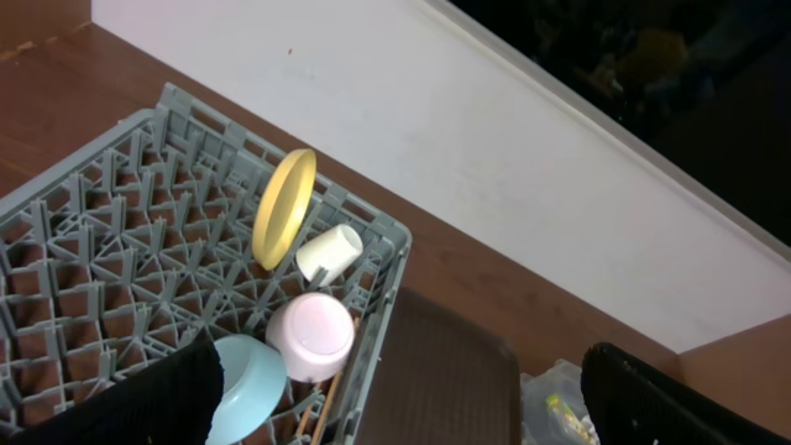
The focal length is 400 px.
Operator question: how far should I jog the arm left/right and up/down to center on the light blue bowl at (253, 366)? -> 0.154 meters left, then 0.254 meters down.
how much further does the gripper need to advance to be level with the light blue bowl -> 0.246 meters.
